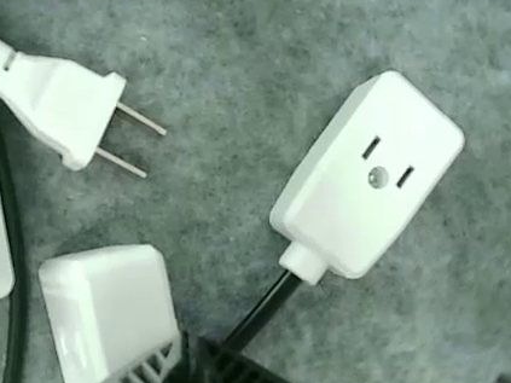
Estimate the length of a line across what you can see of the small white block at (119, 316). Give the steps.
Real span: about 2.6 cm
Opposite edges: (52, 333), (171, 303)
Span in pixels = sqrt((171 - 52)^2 + (333 - 303)^2) = 123 px
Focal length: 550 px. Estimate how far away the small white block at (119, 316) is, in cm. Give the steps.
Depth = focal length * real span / span in pixels = 550 * 2.6 / 123 = 11.6 cm
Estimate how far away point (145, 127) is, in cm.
11.4
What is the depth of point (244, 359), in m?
0.108
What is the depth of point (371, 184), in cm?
12.0
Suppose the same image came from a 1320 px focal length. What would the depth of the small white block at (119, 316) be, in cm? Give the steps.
Depth = focal length * real span / span in pixels = 1320 * 2.6 / 123 = 27.9 cm
